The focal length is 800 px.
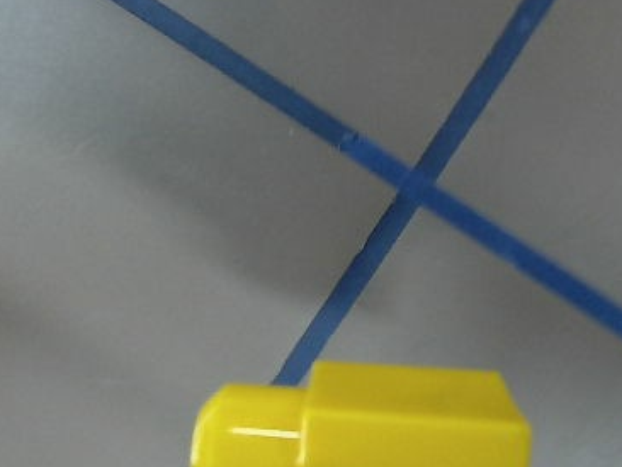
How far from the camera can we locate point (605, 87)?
0.320m

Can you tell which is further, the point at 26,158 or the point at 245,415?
the point at 26,158

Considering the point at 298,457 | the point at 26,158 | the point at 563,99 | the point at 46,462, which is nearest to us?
the point at 298,457

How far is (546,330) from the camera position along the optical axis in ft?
1.118

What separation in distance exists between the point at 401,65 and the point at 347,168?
48mm

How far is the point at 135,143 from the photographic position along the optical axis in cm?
34.0

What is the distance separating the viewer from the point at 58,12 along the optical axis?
1.091 feet

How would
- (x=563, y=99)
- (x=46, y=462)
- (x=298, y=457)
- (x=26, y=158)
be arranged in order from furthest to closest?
(x=46, y=462), (x=26, y=158), (x=563, y=99), (x=298, y=457)

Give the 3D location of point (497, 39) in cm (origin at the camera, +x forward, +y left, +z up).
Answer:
(32.0, -7.5, 7.8)

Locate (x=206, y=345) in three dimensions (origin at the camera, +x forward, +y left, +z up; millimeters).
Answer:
(355, 47, -50)

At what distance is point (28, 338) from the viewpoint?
36.2 cm

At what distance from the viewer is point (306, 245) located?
1.125ft

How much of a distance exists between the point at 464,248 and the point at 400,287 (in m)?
0.032

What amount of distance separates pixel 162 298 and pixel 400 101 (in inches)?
5.31

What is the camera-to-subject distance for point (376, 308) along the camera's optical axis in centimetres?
34.3

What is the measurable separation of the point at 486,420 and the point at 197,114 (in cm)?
22.6

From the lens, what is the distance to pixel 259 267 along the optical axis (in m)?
0.347

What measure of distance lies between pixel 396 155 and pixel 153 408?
0.521ft

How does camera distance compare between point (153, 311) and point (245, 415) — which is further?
point (153, 311)

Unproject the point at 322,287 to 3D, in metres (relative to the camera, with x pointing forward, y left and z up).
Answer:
(0.345, -0.005, -0.024)

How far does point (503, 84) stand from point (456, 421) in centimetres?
21.0

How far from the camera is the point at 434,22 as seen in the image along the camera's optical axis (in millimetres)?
321

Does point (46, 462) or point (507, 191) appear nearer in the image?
point (507, 191)
